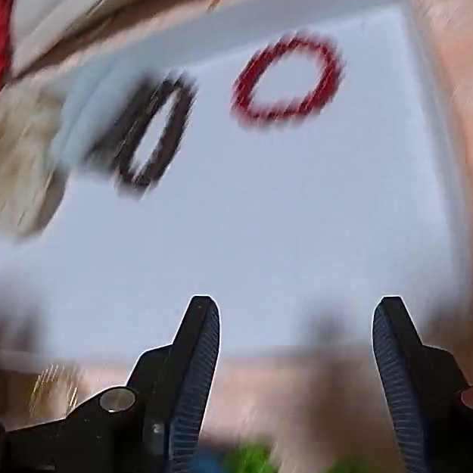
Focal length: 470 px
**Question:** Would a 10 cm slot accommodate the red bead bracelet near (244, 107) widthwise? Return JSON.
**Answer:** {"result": true}

